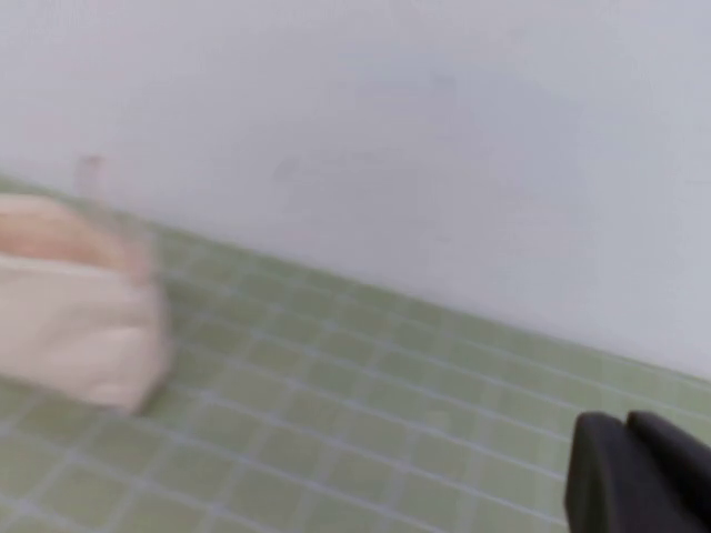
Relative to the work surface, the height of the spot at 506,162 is 15 cm.
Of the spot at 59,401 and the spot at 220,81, the spot at 59,401 is lower.
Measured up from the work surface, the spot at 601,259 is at 9 cm.
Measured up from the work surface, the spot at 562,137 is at 18 cm.
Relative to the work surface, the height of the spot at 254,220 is 3 cm.
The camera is 35 cm above the work surface.
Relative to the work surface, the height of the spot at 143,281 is 10 cm.
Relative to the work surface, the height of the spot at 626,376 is 0 cm.
